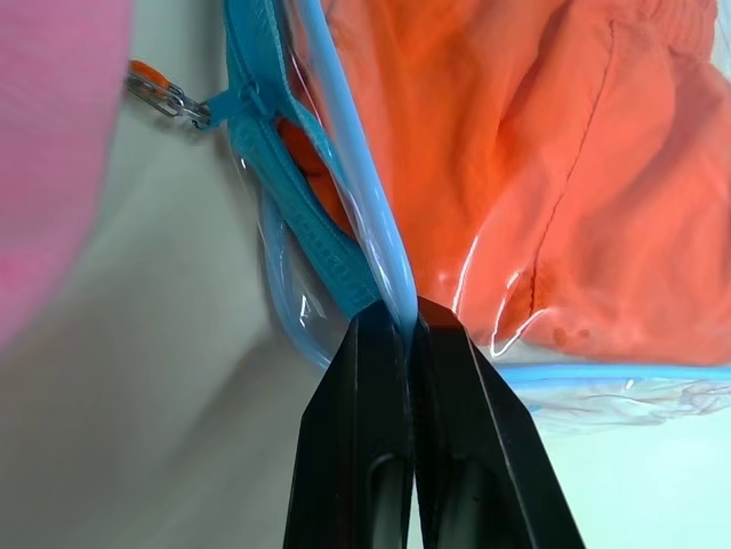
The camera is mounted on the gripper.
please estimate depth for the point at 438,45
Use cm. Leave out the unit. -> 12.3
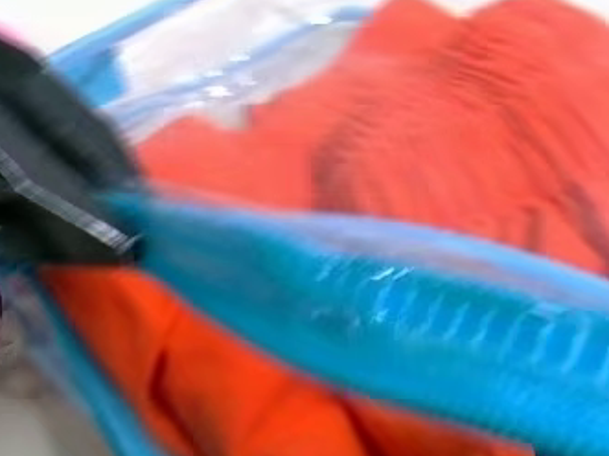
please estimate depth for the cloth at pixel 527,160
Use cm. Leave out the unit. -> 18.8
